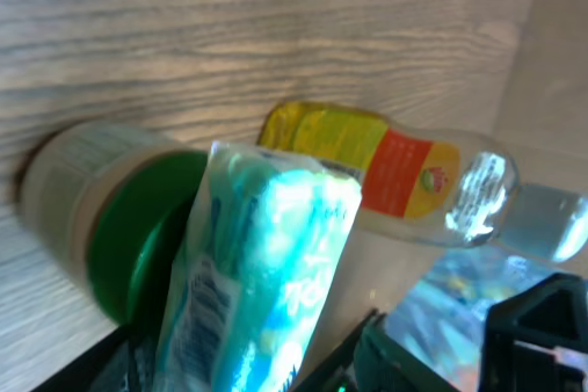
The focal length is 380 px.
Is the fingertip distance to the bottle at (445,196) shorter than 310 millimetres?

yep

